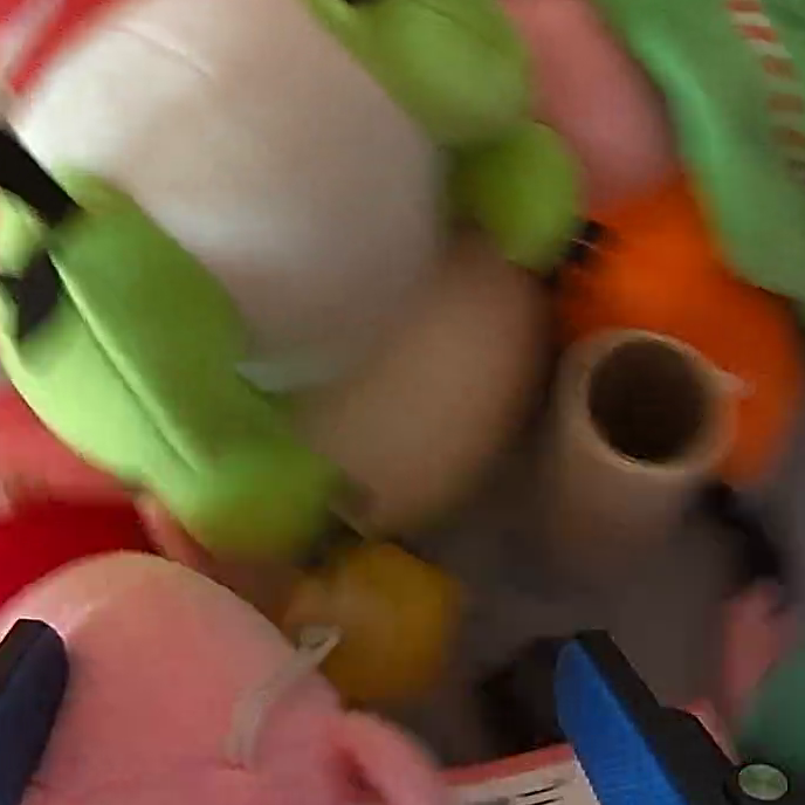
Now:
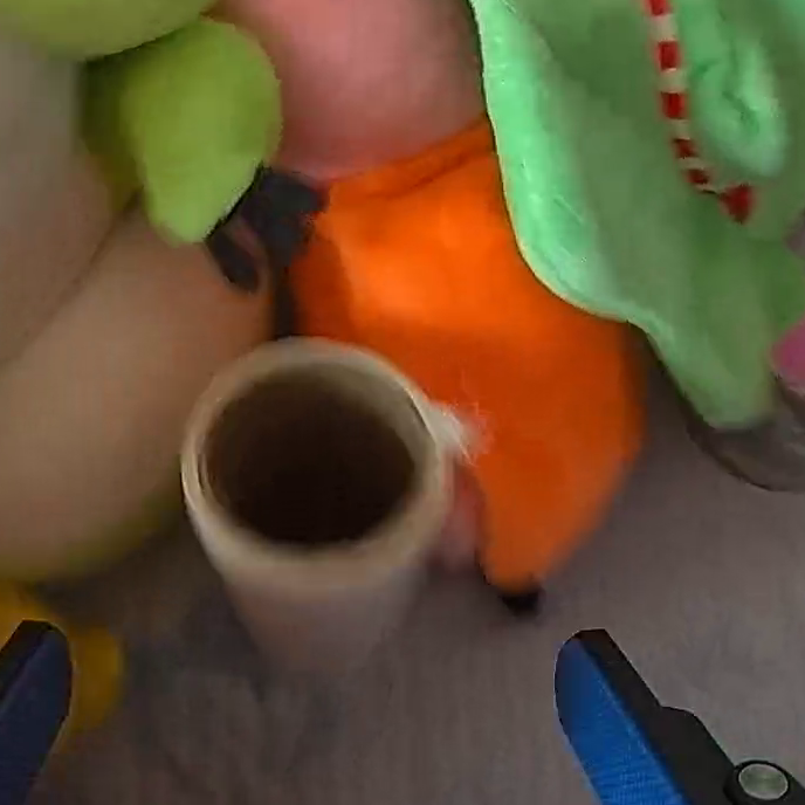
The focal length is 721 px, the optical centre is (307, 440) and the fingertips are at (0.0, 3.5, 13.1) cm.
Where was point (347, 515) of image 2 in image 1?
[667, 441]
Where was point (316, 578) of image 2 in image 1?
[652, 479]
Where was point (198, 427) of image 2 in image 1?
[579, 387]
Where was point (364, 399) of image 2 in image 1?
[676, 364]
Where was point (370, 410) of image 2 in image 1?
[681, 371]
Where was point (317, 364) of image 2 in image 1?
[641, 344]
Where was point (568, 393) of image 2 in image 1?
[768, 353]
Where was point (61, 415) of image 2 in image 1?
[429, 387]
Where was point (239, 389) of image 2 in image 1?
[598, 361]
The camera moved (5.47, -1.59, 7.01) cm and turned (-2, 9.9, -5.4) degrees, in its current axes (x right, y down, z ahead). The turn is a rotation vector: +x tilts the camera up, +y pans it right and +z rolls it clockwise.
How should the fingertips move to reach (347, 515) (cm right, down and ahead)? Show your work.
Same point in image 1: (667, 441)
Lens distortion: too large to triangulate
Estimated depth ≈ 16.9 cm
Right of the camera = (x − centre x) × depth ÷ focal length = (347 − 307) × 16.9 ÷ 721 = 0.9 cm
Down from the camera = (y − centre y) × depth ÷ focal length = (515 − 440) × 16.9 ÷ 721 = 1.8 cm
Offset = (right, down, depth) − fingertips = (0.9, 1.8, 16.9) − (0.0, 3.5, 13.1) = (0.9, -1.7, 3.8) cm
Between the fingers? no
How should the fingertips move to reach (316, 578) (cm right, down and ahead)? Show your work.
Same point in image 1: (652, 479)
Lens distortion: too large to triangulate
Estimated depth ≈ 12.1 cm
Right of the camera = (x − centre x) × depth ÷ focal length = (316 − 307) × 12.1 ÷ 721 = 0.2 cm
Down from the camera = (y − centre y) × depth ÷ focal length = (578 − 440) × 12.1 ÷ 721 = 2.3 cm
Offset = (right, down, depth) − fingertips = (0.2, 2.3, 12.1) − (0.0, 3.5, 13.1) = (0.2, -1.2, -1.0) cm
Between the fingers? maybe
